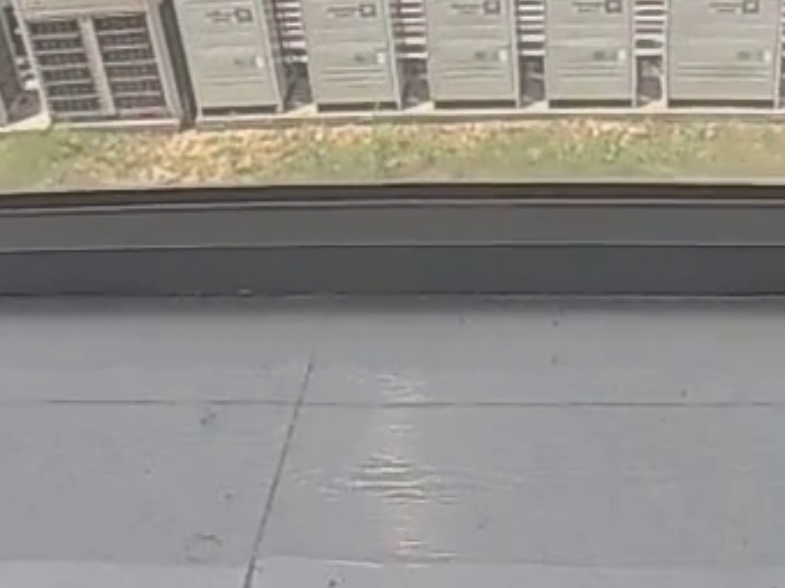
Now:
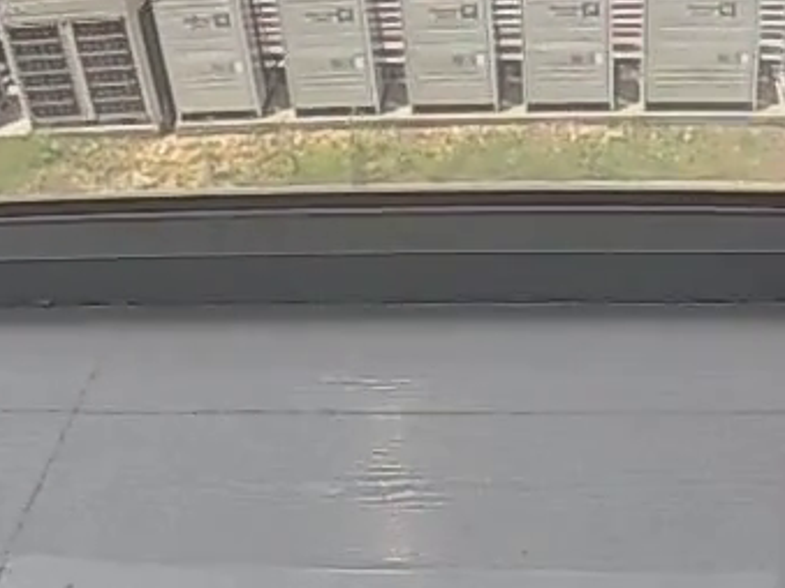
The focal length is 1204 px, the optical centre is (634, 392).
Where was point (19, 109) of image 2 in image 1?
[38, 104]
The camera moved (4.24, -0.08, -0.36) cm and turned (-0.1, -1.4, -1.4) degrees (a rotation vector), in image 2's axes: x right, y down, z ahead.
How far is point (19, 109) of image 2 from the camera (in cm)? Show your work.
Match in image 1: (38, 104)
Lens distortion: too large to triangulate
Depth ≈ 75.7 cm
